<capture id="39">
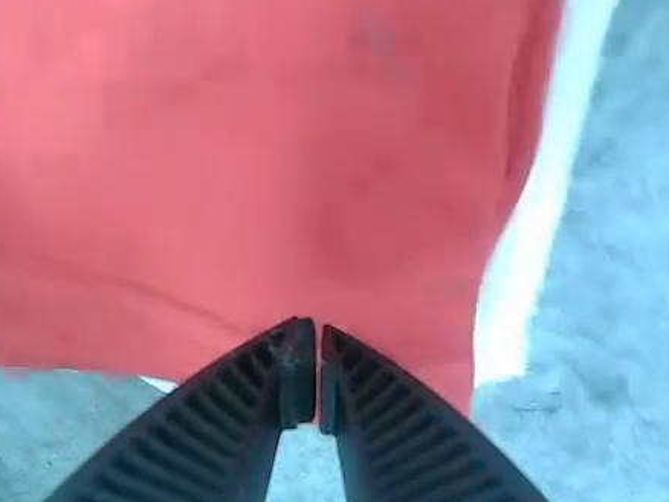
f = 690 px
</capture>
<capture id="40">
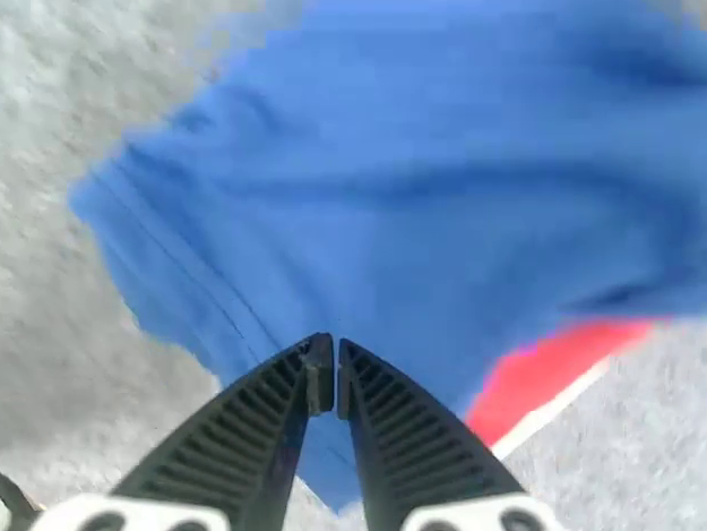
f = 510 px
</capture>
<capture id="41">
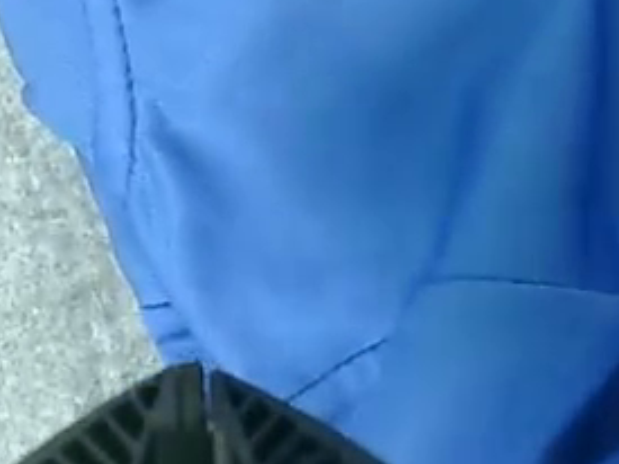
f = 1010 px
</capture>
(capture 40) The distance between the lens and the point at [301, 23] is 7.4 inches.
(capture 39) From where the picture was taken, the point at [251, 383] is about 4.5 inches away.
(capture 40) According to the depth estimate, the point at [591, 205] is 8.1 inches from the camera.
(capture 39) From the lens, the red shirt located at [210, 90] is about 7.0 inches away.
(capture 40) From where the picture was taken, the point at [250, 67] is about 7.6 inches away.
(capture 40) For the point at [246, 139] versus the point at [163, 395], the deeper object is the point at [163, 395].
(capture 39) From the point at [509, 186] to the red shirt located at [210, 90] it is 3.3 inches.
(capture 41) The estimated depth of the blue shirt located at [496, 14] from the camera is 6.7 inches.
